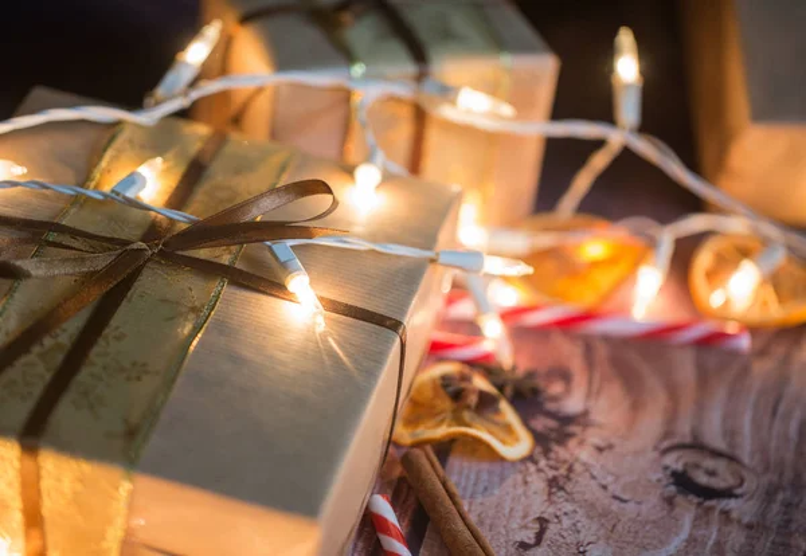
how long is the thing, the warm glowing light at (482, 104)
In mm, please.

It's 24 mm long.

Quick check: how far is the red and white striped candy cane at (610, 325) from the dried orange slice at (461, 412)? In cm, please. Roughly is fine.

Approximately 9 cm.

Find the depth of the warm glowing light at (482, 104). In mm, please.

I'd say 496 mm.

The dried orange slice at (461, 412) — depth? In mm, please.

Roughly 468 mm from the viewpoint.

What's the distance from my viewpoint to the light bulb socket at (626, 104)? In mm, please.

Maybe 518 mm.

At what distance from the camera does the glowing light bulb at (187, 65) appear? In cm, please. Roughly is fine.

About 48 cm from the camera.

